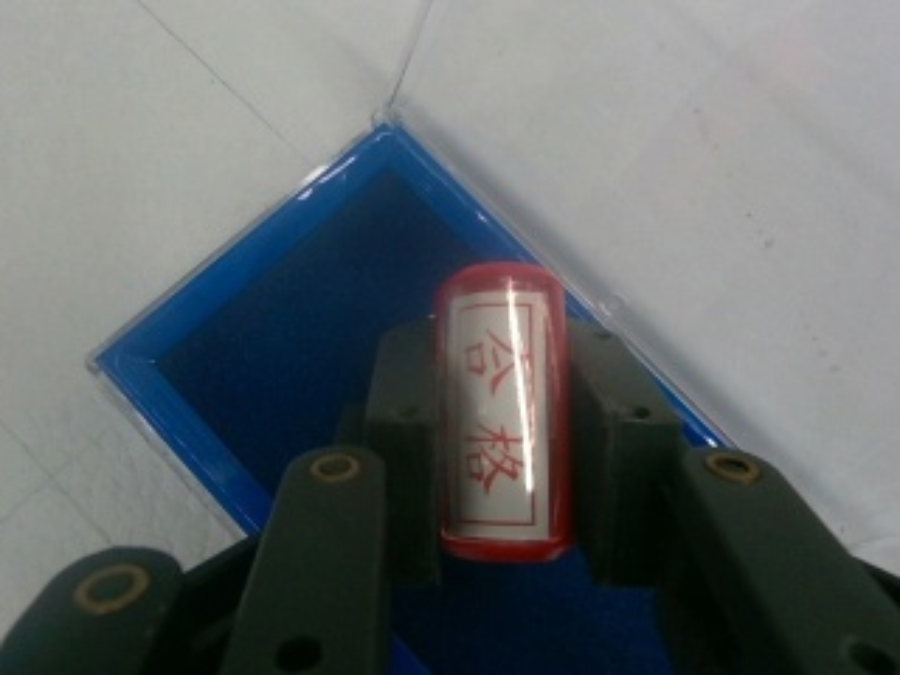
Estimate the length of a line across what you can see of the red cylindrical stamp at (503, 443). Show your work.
Actual size ≈ 4.3 cm
Opposite edges: (500, 262), (506, 561)
Apparent size = √((506 - 500)² + (561 - 262)²) = 299 px
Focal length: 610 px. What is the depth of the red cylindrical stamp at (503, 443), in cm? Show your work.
Distance from the camera = focal length · actual size / apparent size = 610 · 4.3 / 299 = 8.8 cm
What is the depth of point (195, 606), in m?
0.063
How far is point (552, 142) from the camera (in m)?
0.160
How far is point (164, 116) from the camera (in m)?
0.154
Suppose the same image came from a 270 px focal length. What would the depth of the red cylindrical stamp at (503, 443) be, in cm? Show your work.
Distance from the camera = focal length · actual size / apparent size = 270 · 4.3 / 299 = 3.9 cm
